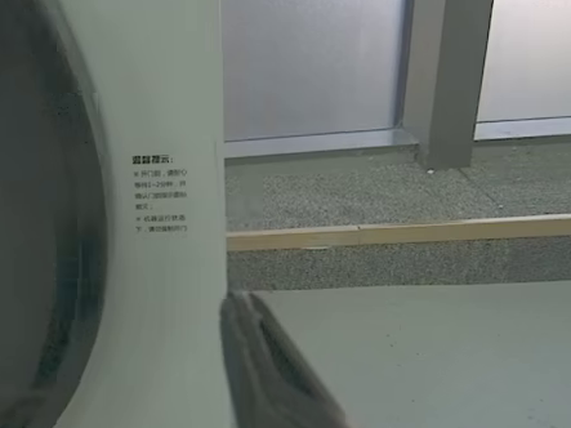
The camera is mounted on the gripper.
Of the point at (58, 392) and the point at (416, 103), the camera is closer to the point at (58, 392).
For the point at (192, 402) versus the point at (536, 90), closer to the camera is the point at (192, 402).
In this photo, of the point at (462, 101) and the point at (157, 210), the one closer to the camera is the point at (157, 210).
From the point at (192, 402) to the point at (416, 103) it is 102.2 centimetres.
The point at (14, 175) sits 30.1 centimetres from the camera.
